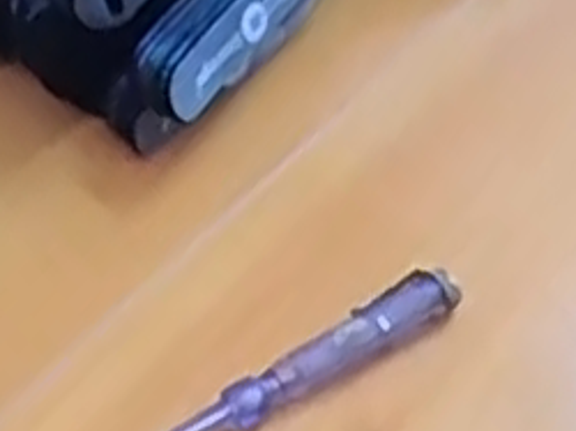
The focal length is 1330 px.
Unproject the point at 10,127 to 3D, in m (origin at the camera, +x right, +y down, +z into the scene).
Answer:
(-0.090, -0.029, 0.445)

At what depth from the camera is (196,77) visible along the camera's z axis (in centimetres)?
41.9

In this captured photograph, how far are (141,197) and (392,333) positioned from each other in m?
0.101

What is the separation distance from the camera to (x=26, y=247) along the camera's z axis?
1.409 feet

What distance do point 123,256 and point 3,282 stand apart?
37 millimetres

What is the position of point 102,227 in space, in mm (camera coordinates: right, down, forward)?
(-58, 3, 430)

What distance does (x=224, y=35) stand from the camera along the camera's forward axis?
42.9 cm

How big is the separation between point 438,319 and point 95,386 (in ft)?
0.325

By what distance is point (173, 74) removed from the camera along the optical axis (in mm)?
413

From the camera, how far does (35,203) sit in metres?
0.432

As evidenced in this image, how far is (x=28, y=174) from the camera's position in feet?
1.429

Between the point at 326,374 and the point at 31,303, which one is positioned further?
the point at 31,303

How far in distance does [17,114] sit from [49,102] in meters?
0.011

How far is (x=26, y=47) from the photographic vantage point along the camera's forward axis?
0.440 metres

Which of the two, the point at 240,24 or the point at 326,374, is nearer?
the point at 326,374

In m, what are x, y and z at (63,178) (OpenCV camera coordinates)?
(-0.071, -0.012, 0.434)

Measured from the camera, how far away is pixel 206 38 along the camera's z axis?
424 millimetres

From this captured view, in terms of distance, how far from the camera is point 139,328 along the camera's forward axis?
0.388m

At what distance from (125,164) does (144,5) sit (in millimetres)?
53
